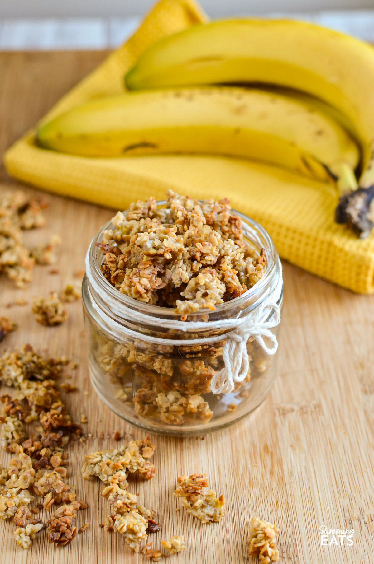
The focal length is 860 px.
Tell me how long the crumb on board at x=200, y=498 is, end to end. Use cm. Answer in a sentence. The estimate for the length of the crumb on board at x=200, y=498 is 2.4 cm.
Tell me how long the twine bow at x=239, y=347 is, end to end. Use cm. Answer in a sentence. The estimate for the length of the twine bow at x=239, y=347 is 4.4 cm.
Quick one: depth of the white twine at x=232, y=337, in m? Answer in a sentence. Along the camera's viewing axis, the white twine at x=232, y=337 is 0.348 m out.
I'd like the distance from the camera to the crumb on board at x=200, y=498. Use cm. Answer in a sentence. The crumb on board at x=200, y=498 lies at roughly 35.8 cm from the camera.
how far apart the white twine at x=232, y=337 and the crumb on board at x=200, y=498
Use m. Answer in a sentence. The estimated distance from the crumb on board at x=200, y=498 to the white twine at x=232, y=337 is 0.069 m.
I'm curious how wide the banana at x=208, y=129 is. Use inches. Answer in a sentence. Width-wise, the banana at x=208, y=129 comes in at 1.5 in.
